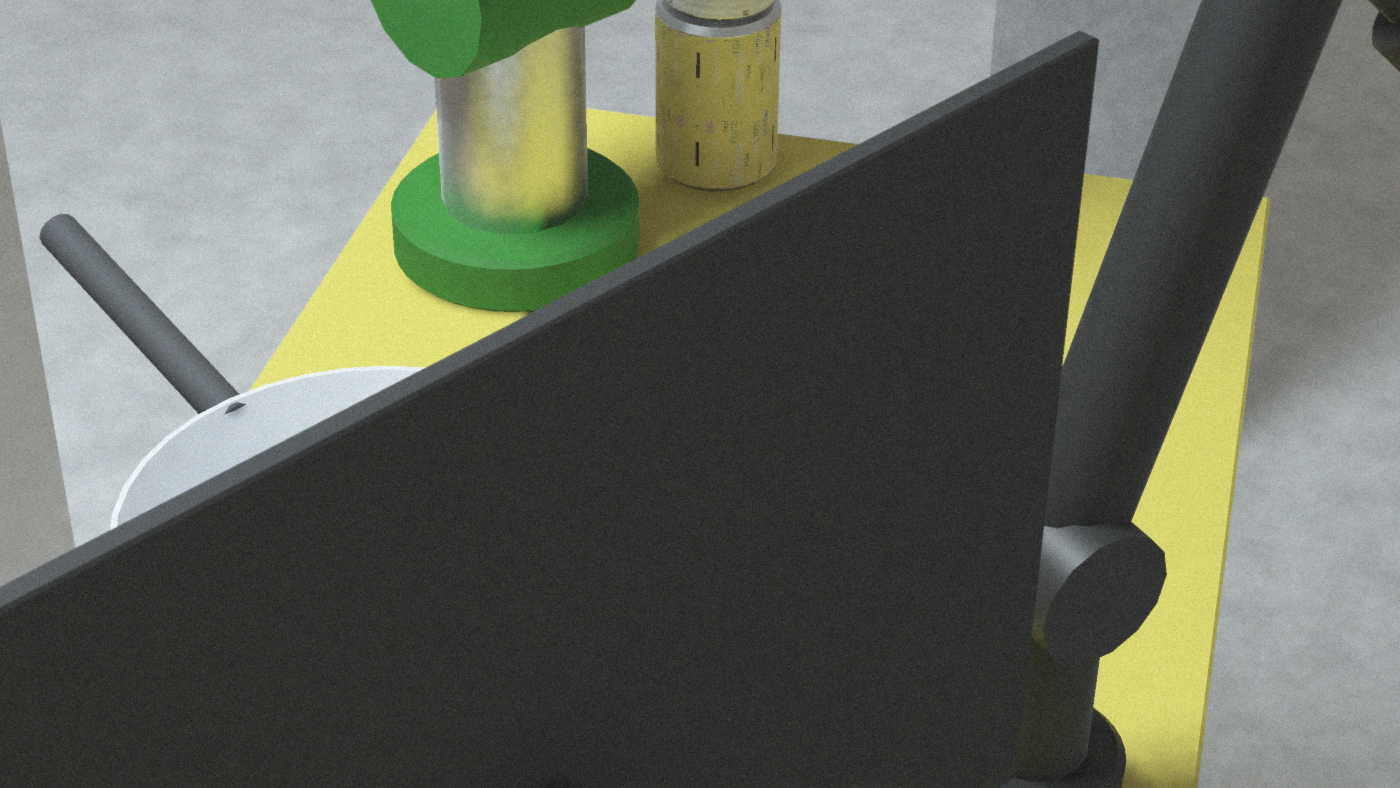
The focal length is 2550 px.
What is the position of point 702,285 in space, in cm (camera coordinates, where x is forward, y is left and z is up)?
(68.2, -0.1, 2.9)

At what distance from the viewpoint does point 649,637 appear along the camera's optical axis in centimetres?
73.7

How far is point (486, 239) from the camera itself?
142.0 centimetres

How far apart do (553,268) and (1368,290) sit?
165.7 centimetres

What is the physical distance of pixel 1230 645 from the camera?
2361 mm

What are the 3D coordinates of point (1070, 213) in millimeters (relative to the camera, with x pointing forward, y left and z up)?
(803, -117, 57)

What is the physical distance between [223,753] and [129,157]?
2519mm

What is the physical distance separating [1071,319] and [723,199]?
23.0cm

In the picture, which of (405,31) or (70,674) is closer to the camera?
(70,674)

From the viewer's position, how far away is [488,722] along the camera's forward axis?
69.9 centimetres

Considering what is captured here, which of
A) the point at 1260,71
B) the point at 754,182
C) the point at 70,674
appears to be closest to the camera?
the point at 70,674

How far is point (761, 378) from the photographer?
2.365 feet

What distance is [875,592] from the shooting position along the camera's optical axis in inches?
32.23

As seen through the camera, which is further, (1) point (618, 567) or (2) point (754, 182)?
(2) point (754, 182)

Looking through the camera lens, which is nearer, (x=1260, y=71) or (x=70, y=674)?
(x=70, y=674)

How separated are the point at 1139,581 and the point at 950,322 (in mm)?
277

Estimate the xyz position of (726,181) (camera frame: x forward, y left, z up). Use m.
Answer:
(1.522, -0.016, 0.127)

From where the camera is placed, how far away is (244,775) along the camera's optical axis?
25.01 inches

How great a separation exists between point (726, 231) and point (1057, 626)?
0.377 metres

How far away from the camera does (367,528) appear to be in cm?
62.8

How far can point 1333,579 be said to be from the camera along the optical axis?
2439 millimetres

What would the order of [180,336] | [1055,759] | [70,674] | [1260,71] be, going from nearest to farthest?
[70,674] < [1260,71] < [1055,759] < [180,336]

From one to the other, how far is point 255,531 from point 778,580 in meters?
0.218
